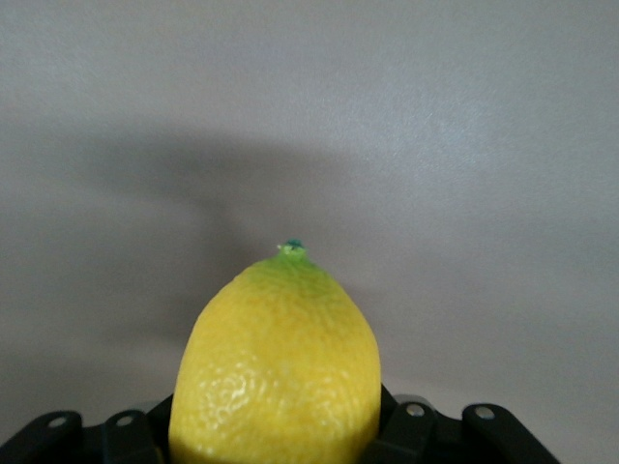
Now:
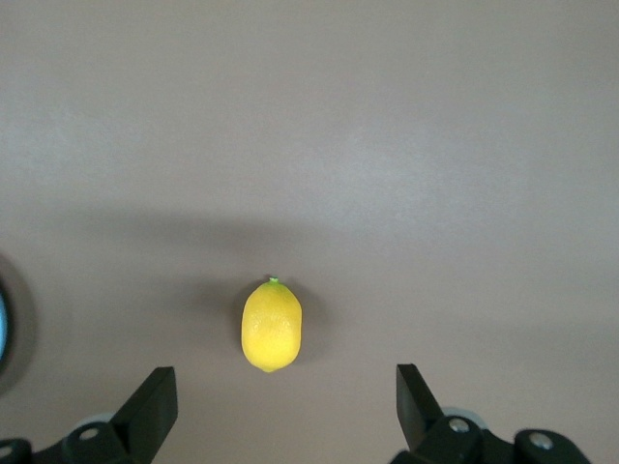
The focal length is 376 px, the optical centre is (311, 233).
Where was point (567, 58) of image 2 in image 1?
out of view
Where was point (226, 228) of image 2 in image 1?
[267, 152]
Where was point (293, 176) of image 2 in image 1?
[402, 58]
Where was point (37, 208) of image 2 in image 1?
out of view
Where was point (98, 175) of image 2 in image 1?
[23, 29]
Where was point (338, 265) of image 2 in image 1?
[464, 234]
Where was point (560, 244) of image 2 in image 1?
out of view
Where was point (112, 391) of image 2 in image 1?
[66, 407]
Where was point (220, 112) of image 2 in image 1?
out of view
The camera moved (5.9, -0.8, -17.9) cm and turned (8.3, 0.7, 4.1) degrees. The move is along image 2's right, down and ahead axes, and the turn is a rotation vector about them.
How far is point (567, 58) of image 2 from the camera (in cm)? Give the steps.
Same point in image 1: out of view, so can't triangulate
Depth by eye ≈ 38.0 cm
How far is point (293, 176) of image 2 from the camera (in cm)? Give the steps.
Same point in image 1: (402, 58)
Lens distortion: small
Corrected for the turn = (402, 58) rotated by (-8.3, -0.7, -4.1) degrees = (382, 115)
Parallax in x = 382 − 293 = 89 px
Pixels from centre = 382 − 311 = 71 px
Depth = (focal length × move right − pixels from centre × move ahead) ÷ parallax = (376 × 5.9 − 71 × (-17.9)) ÷ 89 = (2218.4 − (-1270.9)) ÷ 89 = 3489.3 ÷ 89 = 39.2 cm
